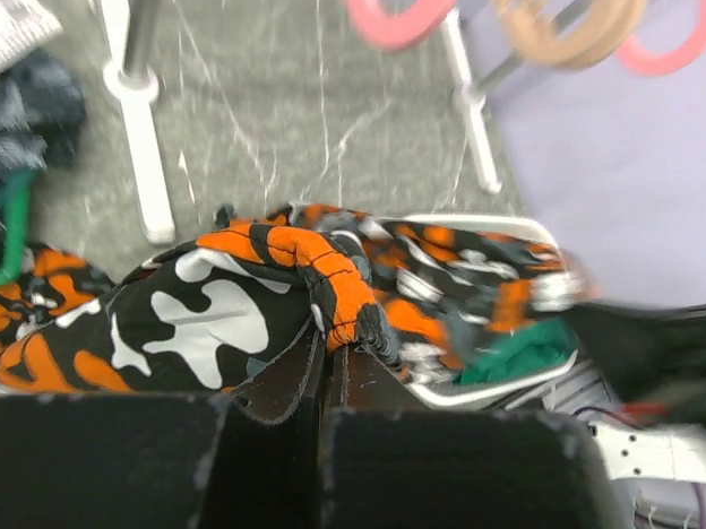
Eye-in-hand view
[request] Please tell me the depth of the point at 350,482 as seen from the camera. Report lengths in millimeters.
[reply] Approximately 30 mm
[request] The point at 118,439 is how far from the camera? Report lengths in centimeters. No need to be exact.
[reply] Approximately 3 cm
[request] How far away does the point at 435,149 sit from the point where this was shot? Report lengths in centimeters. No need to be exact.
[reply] Approximately 75 cm
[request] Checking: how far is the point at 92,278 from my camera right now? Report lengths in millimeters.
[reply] Approximately 431 mm
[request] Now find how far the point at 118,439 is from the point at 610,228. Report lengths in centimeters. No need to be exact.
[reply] Approximately 87 cm
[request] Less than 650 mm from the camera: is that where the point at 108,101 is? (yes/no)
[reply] Yes
